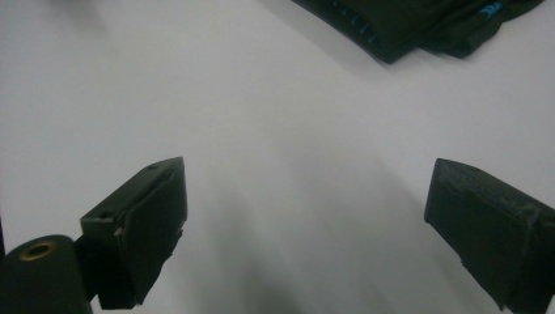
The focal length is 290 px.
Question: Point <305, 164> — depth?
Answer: Maybe 0.157 m.

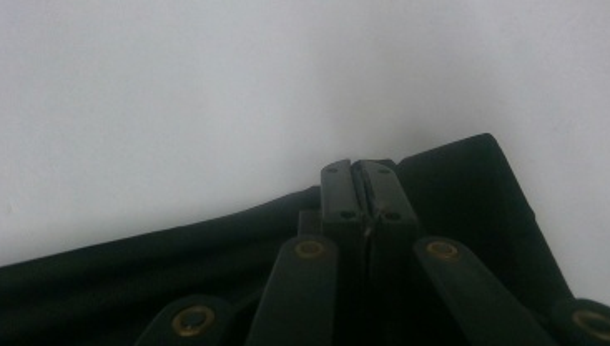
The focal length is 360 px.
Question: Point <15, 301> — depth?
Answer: Maybe 0.082 m.

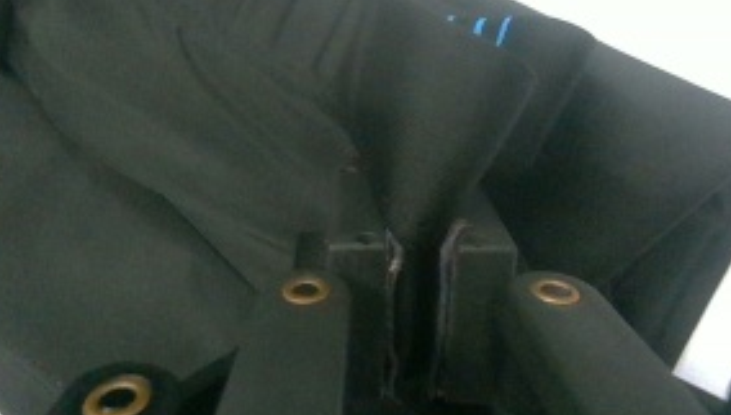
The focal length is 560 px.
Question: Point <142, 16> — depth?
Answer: Maybe 0.145 m.

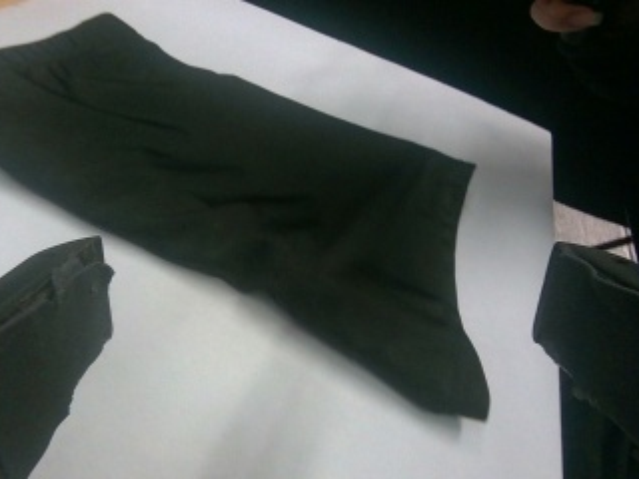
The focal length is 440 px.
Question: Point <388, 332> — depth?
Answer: Maybe 0.222 m.

